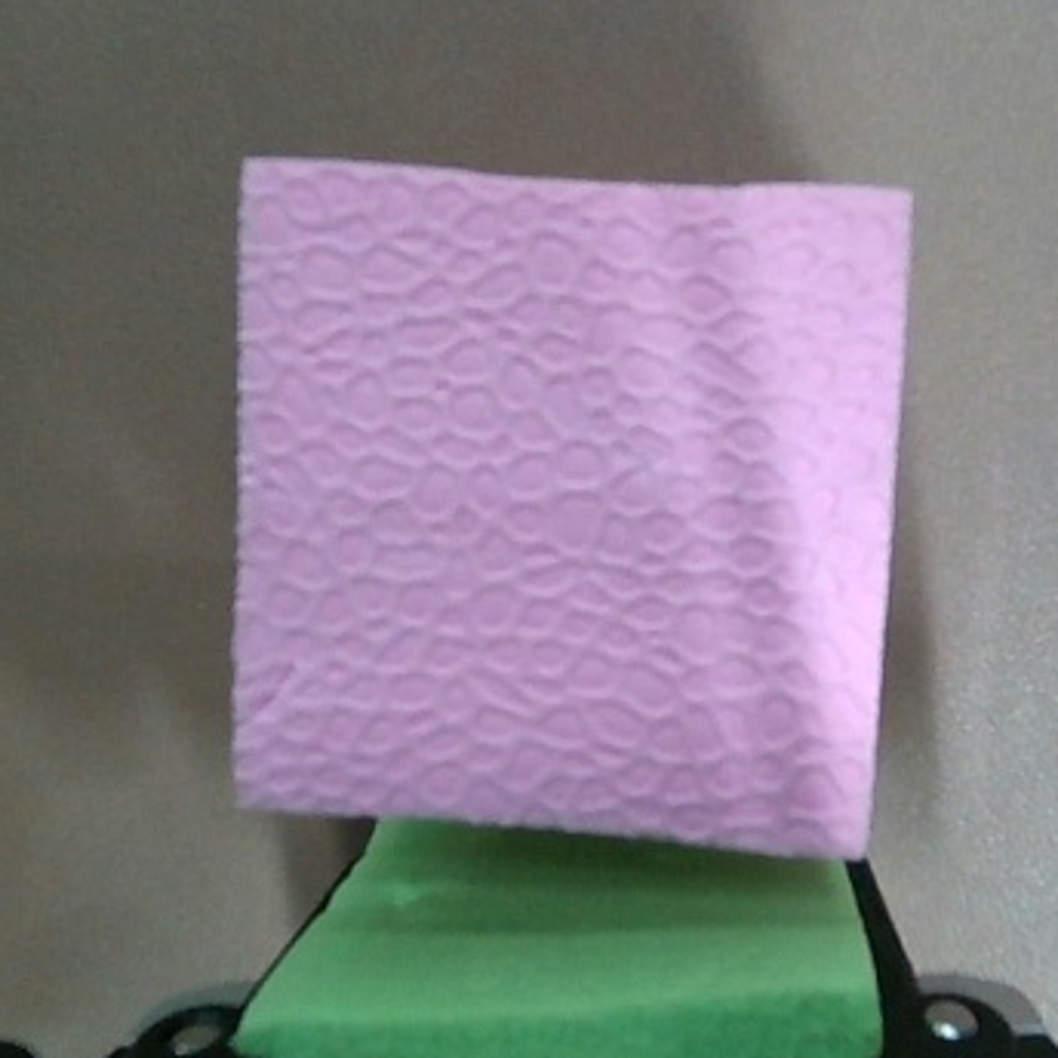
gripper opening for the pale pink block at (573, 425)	6 cm
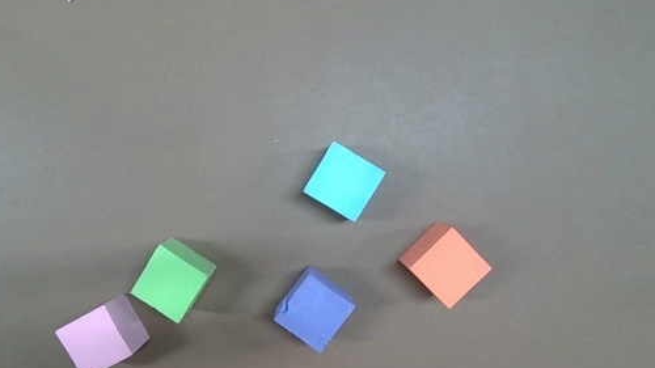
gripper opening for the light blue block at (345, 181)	6 cm
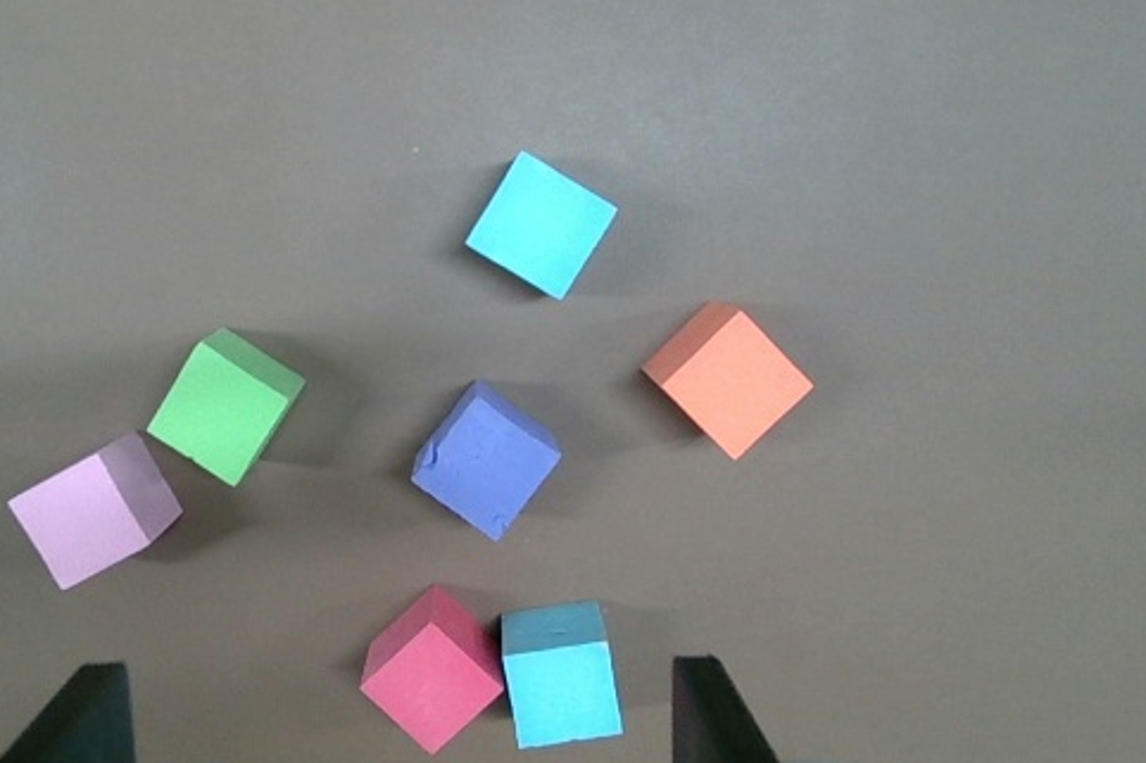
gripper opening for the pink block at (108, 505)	8 cm
